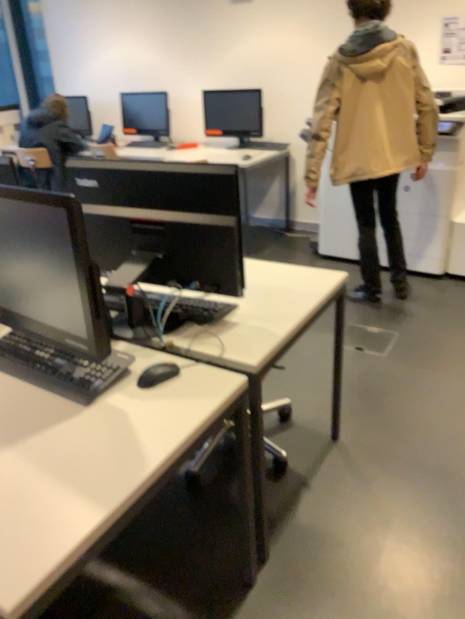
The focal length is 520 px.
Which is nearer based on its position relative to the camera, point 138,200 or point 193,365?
point 193,365

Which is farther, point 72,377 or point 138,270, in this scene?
point 138,270

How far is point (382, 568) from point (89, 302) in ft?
3.96

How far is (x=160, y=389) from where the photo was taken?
1249 millimetres

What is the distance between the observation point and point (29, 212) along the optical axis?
1184 millimetres

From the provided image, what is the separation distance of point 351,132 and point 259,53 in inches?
80.5

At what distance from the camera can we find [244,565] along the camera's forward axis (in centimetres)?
160

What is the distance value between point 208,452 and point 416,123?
210 centimetres

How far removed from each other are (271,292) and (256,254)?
2.64m

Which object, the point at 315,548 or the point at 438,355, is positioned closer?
the point at 315,548

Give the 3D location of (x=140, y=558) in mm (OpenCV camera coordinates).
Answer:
(-290, 818, 1666)

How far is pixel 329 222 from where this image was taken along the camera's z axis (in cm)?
388

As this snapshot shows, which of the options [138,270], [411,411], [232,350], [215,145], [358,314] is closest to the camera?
[232,350]

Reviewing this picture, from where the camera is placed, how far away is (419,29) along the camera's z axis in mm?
3764

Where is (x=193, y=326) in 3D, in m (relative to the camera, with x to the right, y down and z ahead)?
(-0.11, 0.07, 1.53)

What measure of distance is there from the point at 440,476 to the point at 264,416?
732 millimetres

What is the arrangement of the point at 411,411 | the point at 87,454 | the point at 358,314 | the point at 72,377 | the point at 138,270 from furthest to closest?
the point at 358,314 > the point at 411,411 > the point at 138,270 > the point at 72,377 > the point at 87,454

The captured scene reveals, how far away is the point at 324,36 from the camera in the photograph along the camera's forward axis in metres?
4.07

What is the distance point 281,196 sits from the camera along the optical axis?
15.7 feet

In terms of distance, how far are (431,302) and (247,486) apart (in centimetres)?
221

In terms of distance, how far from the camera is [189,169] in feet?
4.67

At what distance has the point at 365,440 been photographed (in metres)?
2.12

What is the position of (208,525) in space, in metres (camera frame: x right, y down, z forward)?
(-0.08, 0.75, 1.76)
